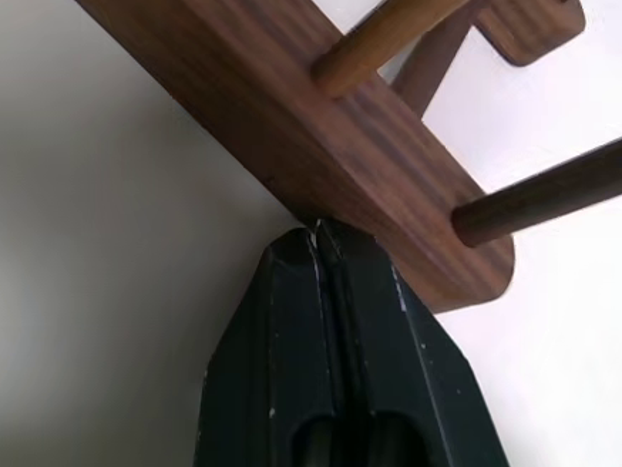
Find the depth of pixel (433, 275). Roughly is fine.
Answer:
Approx. 10 cm.
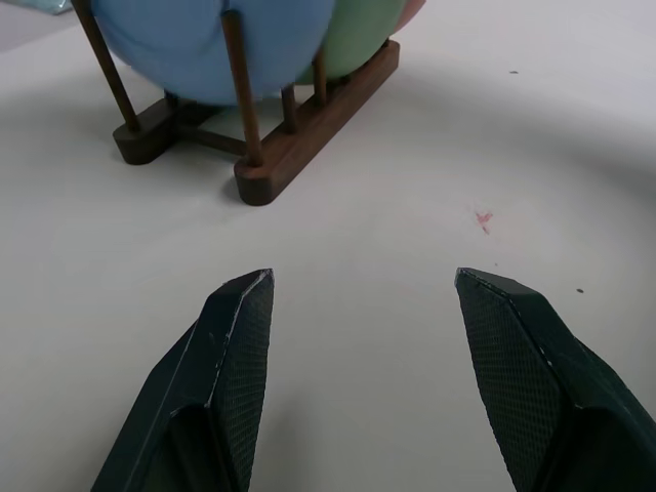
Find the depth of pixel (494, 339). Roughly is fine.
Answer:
Approx. 8 cm.
